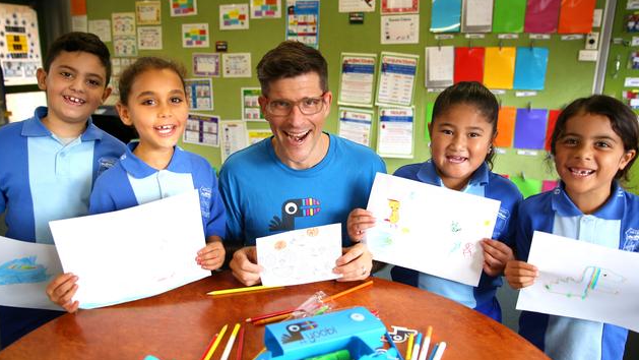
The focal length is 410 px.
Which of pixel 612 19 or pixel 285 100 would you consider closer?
pixel 285 100

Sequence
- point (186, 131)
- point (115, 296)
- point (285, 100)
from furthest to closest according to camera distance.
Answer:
point (186, 131) → point (285, 100) → point (115, 296)

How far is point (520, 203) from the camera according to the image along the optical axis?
5.22ft

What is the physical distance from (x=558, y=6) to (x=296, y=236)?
3.04 metres

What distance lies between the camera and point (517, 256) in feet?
5.12

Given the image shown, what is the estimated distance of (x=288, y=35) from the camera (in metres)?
3.85

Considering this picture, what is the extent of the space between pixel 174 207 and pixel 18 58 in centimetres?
508

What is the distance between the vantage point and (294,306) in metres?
1.26

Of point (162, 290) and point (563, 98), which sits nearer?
point (162, 290)

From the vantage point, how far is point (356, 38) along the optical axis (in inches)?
144

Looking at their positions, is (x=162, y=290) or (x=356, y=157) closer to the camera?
(x=162, y=290)

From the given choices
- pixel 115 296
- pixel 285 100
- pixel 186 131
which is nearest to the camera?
pixel 115 296

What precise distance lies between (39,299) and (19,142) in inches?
25.7

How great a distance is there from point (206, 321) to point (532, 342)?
121 cm

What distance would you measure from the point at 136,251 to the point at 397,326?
830 mm

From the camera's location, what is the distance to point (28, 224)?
1.63 metres

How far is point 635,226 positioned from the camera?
1.38m

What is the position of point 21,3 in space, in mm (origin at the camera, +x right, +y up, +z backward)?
(-3393, 2010, -4657)

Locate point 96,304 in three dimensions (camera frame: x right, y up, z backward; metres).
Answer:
(-0.68, -0.38, -1.26)

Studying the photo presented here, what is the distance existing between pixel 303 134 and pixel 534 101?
258 centimetres

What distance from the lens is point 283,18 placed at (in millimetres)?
3801

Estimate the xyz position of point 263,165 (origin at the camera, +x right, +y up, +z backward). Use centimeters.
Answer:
(-24, 6, -175)

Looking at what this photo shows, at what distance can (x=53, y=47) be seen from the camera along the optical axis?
5.72 feet
